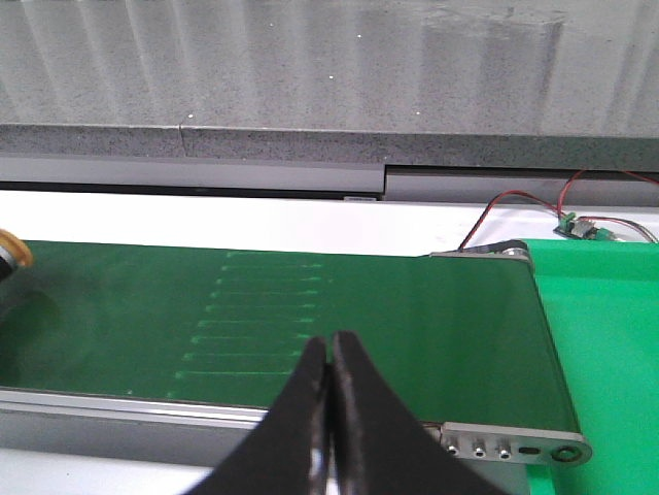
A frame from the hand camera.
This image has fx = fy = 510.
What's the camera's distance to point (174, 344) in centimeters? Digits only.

35.0

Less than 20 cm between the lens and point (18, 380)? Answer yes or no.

no

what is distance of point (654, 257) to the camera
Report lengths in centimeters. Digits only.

46.4

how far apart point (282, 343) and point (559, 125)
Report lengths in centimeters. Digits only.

38.4

